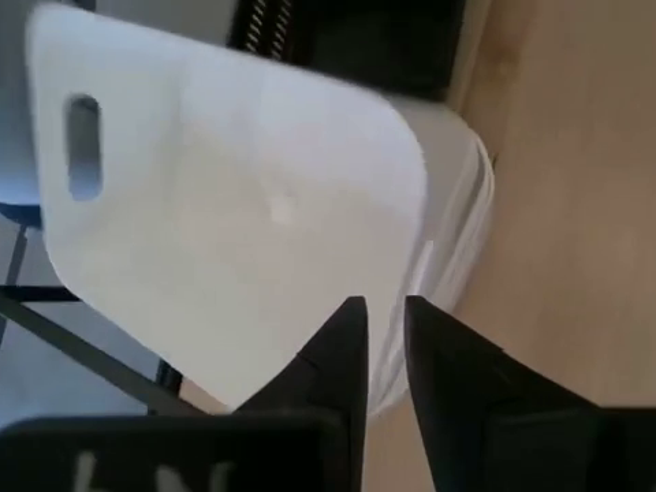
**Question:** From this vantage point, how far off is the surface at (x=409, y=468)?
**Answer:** 31.3 centimetres, roughly.

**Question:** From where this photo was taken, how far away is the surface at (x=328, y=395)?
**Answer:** It's roughly 6.1 centimetres from the lens.

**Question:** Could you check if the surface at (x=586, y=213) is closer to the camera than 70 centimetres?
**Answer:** yes

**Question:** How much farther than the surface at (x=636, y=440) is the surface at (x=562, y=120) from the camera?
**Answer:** It's 26.2 centimetres deeper.

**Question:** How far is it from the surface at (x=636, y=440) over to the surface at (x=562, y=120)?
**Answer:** Straight line: 31.2 centimetres.

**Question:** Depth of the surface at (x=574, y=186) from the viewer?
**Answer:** It's roughly 28.8 centimetres from the lens.

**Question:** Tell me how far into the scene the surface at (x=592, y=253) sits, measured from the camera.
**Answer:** 27.8 centimetres or so.

